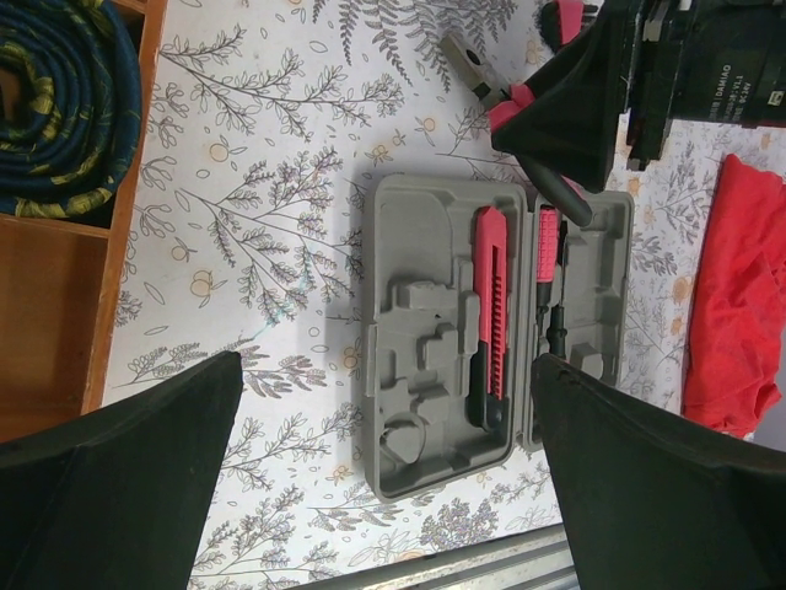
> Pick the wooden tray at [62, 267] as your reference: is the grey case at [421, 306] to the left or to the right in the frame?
Right.
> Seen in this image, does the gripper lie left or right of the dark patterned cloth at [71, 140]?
Right.
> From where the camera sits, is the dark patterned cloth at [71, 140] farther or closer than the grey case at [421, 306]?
Closer.
